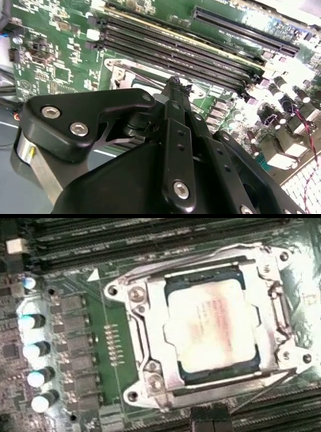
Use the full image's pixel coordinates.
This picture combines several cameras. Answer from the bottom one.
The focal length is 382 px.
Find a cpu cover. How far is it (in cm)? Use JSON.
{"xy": [151, 328], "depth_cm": 19.6}
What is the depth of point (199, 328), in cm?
19.4
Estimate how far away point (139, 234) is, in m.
0.20
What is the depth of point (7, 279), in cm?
19.9
